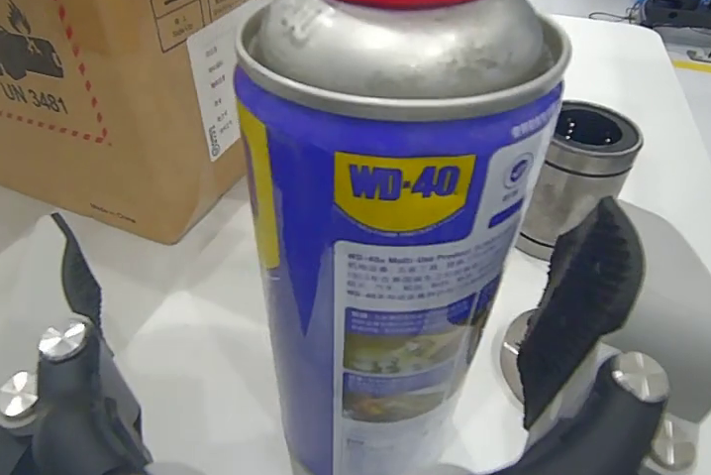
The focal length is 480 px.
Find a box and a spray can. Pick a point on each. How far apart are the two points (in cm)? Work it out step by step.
Box: at (29, 31), depth: about 20.8 cm
Spray can: at (398, 85), depth: about 7.5 cm
Offset in the image plane: about 15.3 cm
Depth offset = 20.8 - 7.5 = 13.3 cm
Distance = sqrt(offset in the image plane^2 + depth offset^2) = sqrt(15.3^2 + 13.3^2) = 20.3 cm
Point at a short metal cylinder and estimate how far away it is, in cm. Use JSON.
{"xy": [592, 151], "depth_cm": 20.9}
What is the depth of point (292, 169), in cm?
8.6
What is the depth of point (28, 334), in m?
0.085
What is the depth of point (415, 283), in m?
0.096
